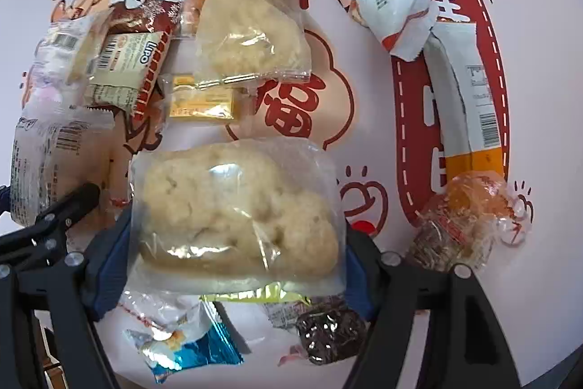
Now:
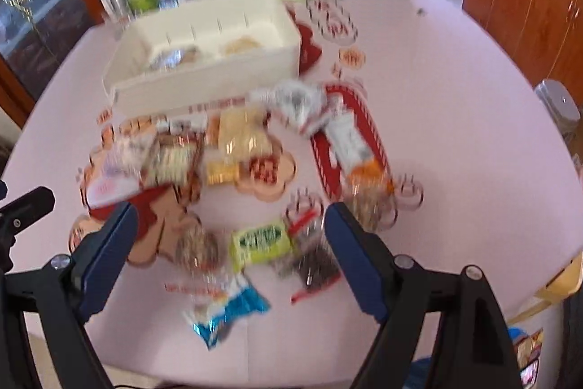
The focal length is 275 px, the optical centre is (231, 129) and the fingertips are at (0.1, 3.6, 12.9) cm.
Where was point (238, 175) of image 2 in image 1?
[232, 109]
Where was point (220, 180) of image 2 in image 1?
[196, 115]
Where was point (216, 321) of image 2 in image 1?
[163, 370]
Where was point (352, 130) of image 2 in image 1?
[475, 63]
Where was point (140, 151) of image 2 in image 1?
[70, 45]
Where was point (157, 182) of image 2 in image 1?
[94, 101]
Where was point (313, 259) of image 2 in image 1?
[328, 329]
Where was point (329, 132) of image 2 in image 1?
[431, 54]
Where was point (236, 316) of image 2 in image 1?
[191, 368]
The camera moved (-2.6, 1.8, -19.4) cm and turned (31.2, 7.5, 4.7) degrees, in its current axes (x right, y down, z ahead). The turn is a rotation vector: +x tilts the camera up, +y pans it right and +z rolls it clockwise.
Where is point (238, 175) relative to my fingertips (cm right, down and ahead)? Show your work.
Match in image 1: (232, 109)
Lens distortion: small
With the camera's turn undone = (232, 109) rotated by (-31.2, -7.5, -4.7) degrees = (198, 272)
Parallax in y = 272 - 175 = 97 px
Pixels from centre = 272 - 129 = 143 px
Depth = (focal length * move down - pixels from centre * move ahead) / parallax = (275 * 1.8 - 143 * (-19.4)) / 97 = (495 - (-2774.2)) / 97 = 3269.2 / 97 = 33.7 cm
Right of the camera = (x - centre x) * depth / focal length = (238 - 231) * 33.7 / 275 = 0.9 cm
Down from the camera = (y - centre y) * depth / focal length = (175 - 129) * 33.7 / 275 = 5.6 cm
From the fingertips = (right, down, depth) - fingertips = (0.9, 5.6, 33.7) - (0.1, 3.6, 12.9) = (0.8, 2.0, 20.8) cm
Between the fingers? no
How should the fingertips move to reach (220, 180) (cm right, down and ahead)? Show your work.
Match in image 1: (196, 115)
Lens distortion: small
With the camera's turn undone = (196, 115) rotated by (-31.2, -7.5, -4.7) degrees = (156, 284)
Parallax in y = 284 - 180 = 104 px
Pixels from centre = 284 - 129 = 155 px
Depth = (focal length * move down - pixels from centre * move ahead) / parallax = (275 * 1.8 - 155 * (-19.4)) / 104 = (495 - (-3007)) / 104 = 3502 / 104 = 33.7 cm
Right of the camera = (x - centre x) * depth / focal length = (220 - 231) * 33.7 / 275 = -1.3 cm
Down from the camera = (y - centre y) * depth / focal length = (180 - 129) * 33.7 / 275 = 6.2 cm
From the fingertips = (right, down, depth) - fingertips = (-1.3, 6.2, 33.7) - (0.1, 3.6, 12.9) = (-1.4, 2.6, 20.8) cm
Between the fingers? no
